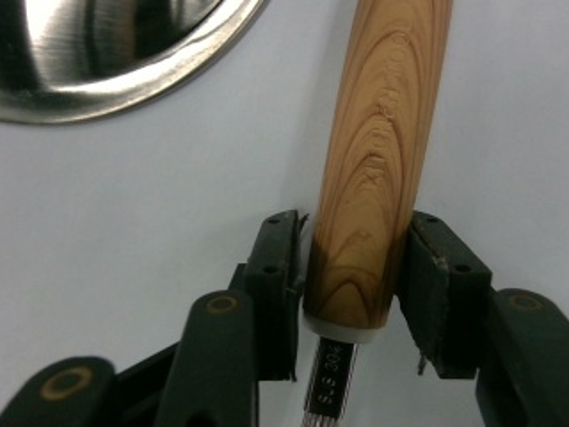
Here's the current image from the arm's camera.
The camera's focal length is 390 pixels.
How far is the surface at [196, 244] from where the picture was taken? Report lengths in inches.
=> 4.3 inches
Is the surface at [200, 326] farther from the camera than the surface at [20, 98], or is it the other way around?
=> The surface at [20, 98]
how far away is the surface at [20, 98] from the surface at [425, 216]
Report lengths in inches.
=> 4.3 inches
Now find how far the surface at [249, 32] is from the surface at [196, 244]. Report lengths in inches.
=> 2.3 inches
